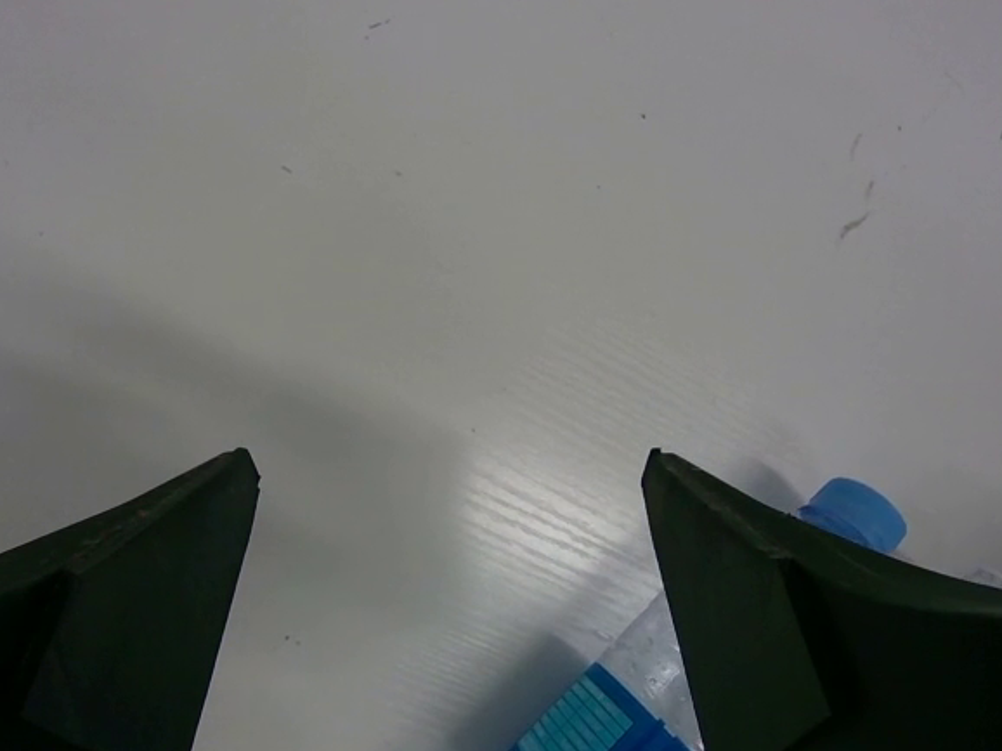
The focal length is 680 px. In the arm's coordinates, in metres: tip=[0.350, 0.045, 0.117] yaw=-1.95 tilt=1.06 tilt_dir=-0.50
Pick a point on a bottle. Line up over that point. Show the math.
Bottle: pixel (619, 737)
Spot straight below the gripper: (398, 483)
Gap right in the image ~ 0.065 m
Gap up in the image ~ -0.079 m
Image right, in the arm's axes = (cos(yaw), sin(yaw)) = (cos(-1.95), sin(-1.95)) = (-0.370, -0.929)
Image up, in the arm's axes = (-sin(yaw), cos(yaw)) = (0.929, -0.370)
Move = gap right * image right + gap up * image up = 0.065 * (-0.370, -0.929) + (-0.079) * (0.929, -0.370) = (-0.097, -0.031) m
New position = tip + move = (0.350, 0.045) + (-0.097, -0.031) = (0.253, 0.014) m
Distance to move = sqrt((-0.097)**2 + (-0.031)**2) = 0.102 m
Lined up already (within 0.02 m)? 0.102 >= 0.02, so no
